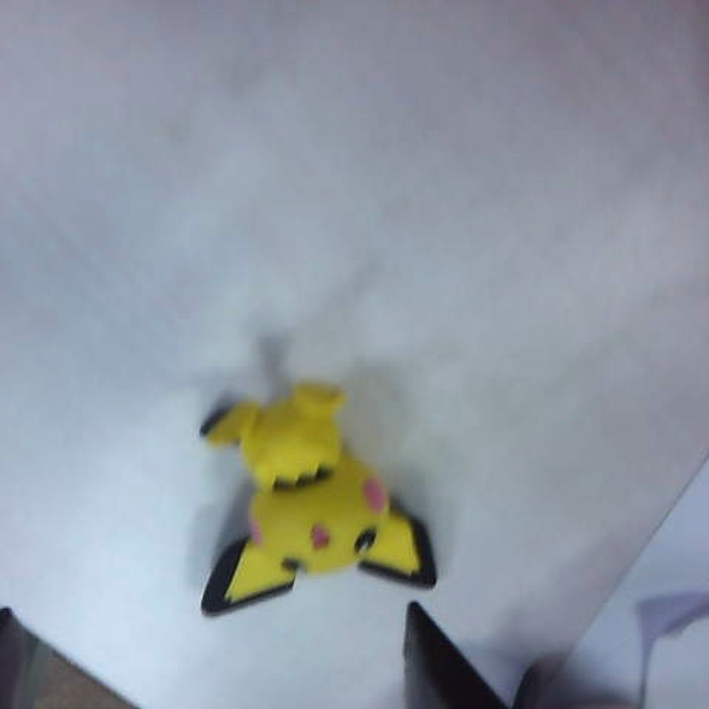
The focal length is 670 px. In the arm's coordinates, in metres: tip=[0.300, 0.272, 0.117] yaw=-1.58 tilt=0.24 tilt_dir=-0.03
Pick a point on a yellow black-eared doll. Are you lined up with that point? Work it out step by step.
Yellow black-eared doll: pixel (309, 495)
Where the gripper would land: (246, 422)
Gap right in the picture ≈ 0.015 m
Gap up in the picture ≈ -0.014 m
Picture right, in the arm's axes = (cos(yaw), sin(yaw)) = (cos(-1.58), sin(-1.58)) = (-0.009, -1.000)
Picture up, in the arm's axes = (-sin(yaw), cos(yaw)) = (1.000, -0.009)
Move = gap right · picture right + gap up · picture up = 0.015 · (-0.009, -1.000) + (-0.014) · (1.000, -0.009) = (-0.014, -0.015) m
Goal = tip + move = (0.300, 0.272) + (-0.014, -0.015) = (0.286, 0.257) m
Distance to move = √((-0.014)² + (-0.015)²) = 0.021 m
Lined up (within 0.02 m)? 0.021 ≥ 0.02, so no
